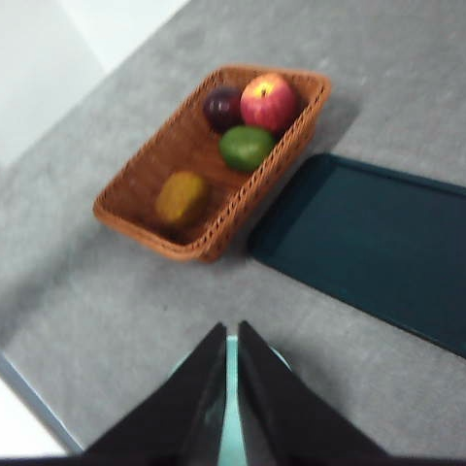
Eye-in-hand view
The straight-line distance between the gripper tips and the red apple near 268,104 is 42.9 centimetres.
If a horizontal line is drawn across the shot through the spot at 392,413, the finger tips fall above it.
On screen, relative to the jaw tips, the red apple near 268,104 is higher.
